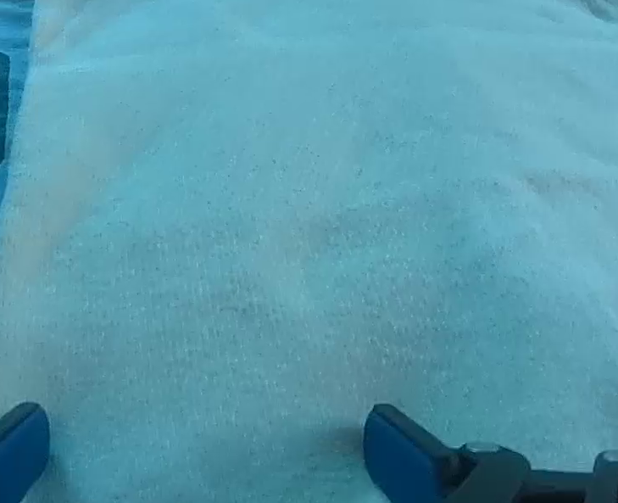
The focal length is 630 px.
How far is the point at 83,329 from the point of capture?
16.5cm

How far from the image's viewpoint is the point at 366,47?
0.283m

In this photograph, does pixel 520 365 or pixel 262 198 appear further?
pixel 262 198

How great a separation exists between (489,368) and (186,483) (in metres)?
0.086

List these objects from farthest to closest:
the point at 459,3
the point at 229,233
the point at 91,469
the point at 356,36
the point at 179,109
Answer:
the point at 459,3 > the point at 356,36 > the point at 179,109 > the point at 229,233 > the point at 91,469

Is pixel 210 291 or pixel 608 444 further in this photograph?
pixel 210 291

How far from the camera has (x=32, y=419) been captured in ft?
0.417

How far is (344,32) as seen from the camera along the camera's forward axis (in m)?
0.292

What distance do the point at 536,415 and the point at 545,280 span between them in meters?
0.049

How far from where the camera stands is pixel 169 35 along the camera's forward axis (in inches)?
10.98

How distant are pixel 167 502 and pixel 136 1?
0.854 ft

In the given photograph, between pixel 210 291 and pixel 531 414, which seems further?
pixel 210 291

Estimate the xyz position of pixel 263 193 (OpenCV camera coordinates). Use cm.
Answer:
(-1.5, -1.9, 20.9)

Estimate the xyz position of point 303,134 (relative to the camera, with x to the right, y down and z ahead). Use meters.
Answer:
(-0.002, -0.043, 0.233)

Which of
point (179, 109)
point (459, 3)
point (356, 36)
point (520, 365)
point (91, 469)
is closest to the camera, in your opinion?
point (91, 469)

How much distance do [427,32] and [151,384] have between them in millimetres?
227

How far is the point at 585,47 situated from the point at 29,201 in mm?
291

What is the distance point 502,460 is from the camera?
0.100 m

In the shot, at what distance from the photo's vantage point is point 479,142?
239 mm

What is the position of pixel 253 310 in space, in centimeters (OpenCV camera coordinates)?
(-1.5, 1.7, 17.6)

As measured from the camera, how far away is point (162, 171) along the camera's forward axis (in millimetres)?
213

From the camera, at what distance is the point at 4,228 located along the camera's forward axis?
0.184 metres

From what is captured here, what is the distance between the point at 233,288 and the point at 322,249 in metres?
0.031
